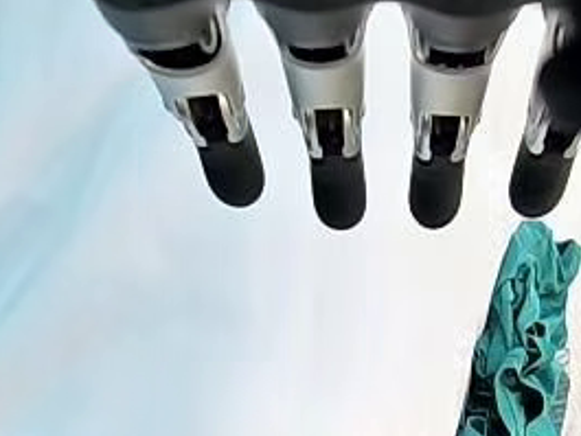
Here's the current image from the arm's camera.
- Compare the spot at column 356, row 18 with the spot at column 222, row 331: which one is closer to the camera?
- The spot at column 356, row 18.
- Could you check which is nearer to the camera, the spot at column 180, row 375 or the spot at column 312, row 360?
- The spot at column 180, row 375.
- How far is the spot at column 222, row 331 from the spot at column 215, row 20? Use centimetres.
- About 16.6cm.
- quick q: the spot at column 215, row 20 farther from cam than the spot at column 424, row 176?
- No.
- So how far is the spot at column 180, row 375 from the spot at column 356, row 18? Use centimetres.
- About 17.3cm.
